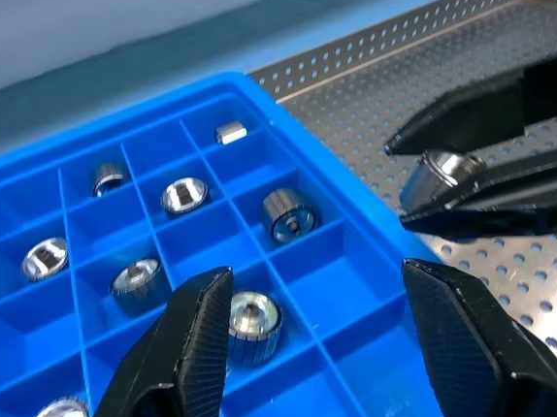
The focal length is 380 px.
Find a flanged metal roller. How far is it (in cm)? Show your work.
Position in the image: (255, 322)
Opposite edges: (255, 292), (255, 365)
Span in pixels = 365 - 292 = 73 px
Physical span ≈ 3.7 cm
Depth = focal length × physical span / span in pixels = 380 × 3.7 / 73 = 19.3 cm
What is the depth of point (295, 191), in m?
0.244
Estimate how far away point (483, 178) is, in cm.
11.4
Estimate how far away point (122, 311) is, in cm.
22.5
